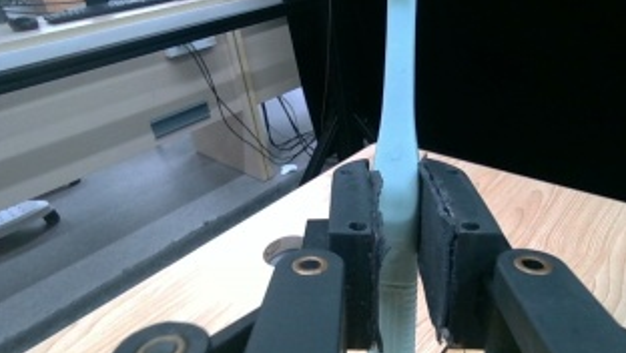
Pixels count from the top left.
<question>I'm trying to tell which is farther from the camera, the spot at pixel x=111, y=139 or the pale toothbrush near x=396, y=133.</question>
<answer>The spot at pixel x=111, y=139</answer>
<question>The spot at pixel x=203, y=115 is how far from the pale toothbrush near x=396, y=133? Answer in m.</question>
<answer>Around 1.49 m</answer>
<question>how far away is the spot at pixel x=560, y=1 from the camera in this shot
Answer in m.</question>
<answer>Around 0.87 m</answer>
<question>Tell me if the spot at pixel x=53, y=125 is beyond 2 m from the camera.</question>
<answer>No</answer>
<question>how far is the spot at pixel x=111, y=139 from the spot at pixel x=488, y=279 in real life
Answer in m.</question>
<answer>Around 1.45 m</answer>
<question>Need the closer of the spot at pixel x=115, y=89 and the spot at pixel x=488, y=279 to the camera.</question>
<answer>The spot at pixel x=488, y=279</answer>
